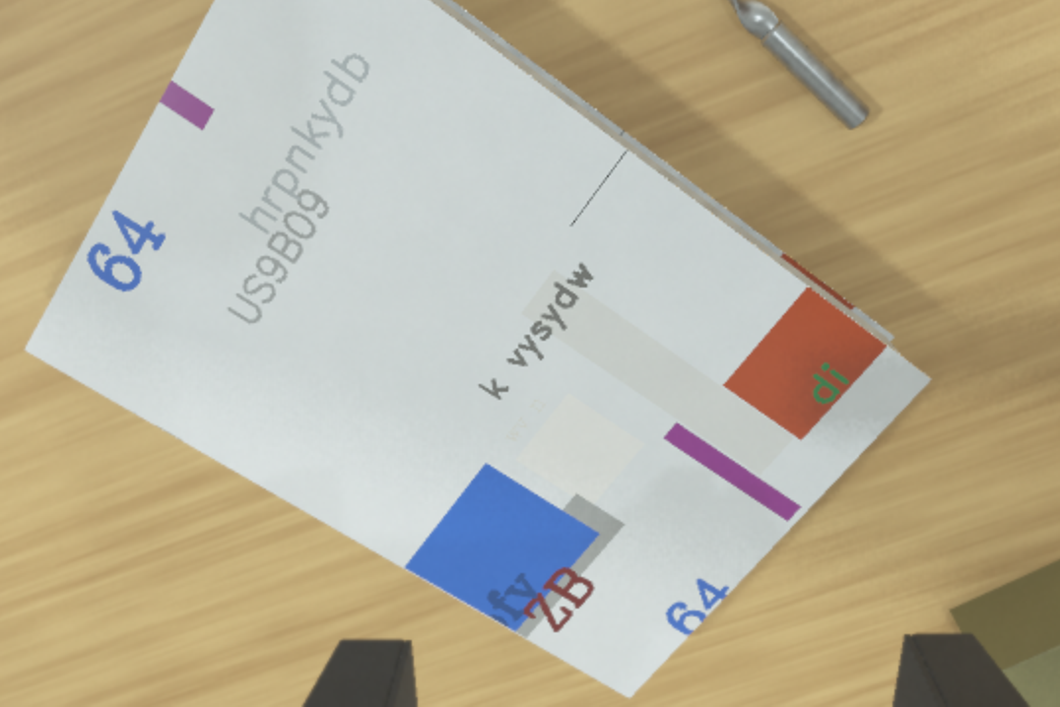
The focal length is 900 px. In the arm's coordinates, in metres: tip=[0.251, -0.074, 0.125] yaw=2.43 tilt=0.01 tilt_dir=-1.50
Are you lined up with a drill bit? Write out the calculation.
Drill bit: at (800, 62)
Spot straight below the gripper: (631, 385)
Gap right in the image ≈ 0.042 m
Gap up in the image ≈ 0.078 m
Image right, in the arm's axes = (cos(yaw), sin(yaw)) = (cos(2.43), sin(2.43)) = (-0.757, 0.653)
Image up, in the arm's axes = (-sin(yaw), cos(yaw)) = (-0.653, -0.757)
Move = gap right · image right + gap up · image up = 0.042 · (-0.757, 0.653) + 0.078 · (-0.653, -0.757) = (-0.083, -0.032) m
Target = tip + move = (0.251, -0.074) + (-0.083, -0.032) = (0.168, -0.106) m
Distance to move = √((-0.083)² + (-0.032)²) = 0.089 m
Lined up (within 0.02 m)? 0.089 ≥ 0.02, so no
